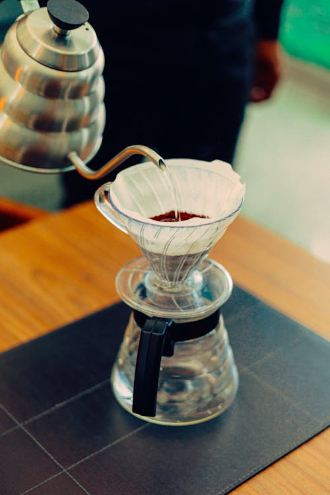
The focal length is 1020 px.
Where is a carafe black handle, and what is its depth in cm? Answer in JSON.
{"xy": [149, 365], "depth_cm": 84.1}
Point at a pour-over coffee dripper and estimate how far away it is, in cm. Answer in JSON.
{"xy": [174, 290], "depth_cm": 90.9}
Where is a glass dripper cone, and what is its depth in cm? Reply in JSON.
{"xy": [173, 237], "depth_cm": 82.9}
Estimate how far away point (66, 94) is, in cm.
84.8
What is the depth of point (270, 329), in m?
1.024
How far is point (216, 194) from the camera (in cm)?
89.9
